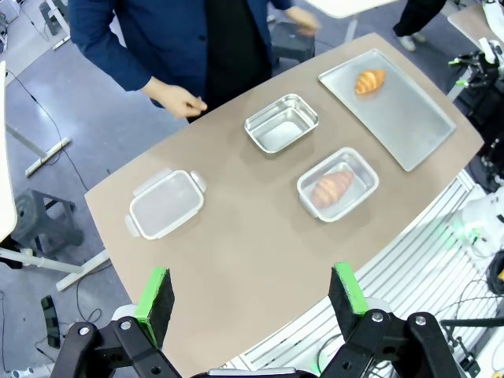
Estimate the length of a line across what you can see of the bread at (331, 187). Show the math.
True size ≈ 7.0 cm
Opposite edges: (320, 178), (342, 196)
Size in the image = √((342 − 320)² + (196 − 178)²) = 28 px
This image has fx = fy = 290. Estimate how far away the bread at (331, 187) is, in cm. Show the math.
Distance from the camera = focal length × true size / size in the image = 290 × 7.0 / 28 = 72.5 cm
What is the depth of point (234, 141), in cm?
78.3
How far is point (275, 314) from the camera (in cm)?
62.9
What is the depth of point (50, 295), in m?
1.47
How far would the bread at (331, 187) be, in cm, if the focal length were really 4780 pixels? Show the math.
Distance from the camera = focal length × true size / size in the image = 4780 × 7.0 / 28 = 1195.0 cm
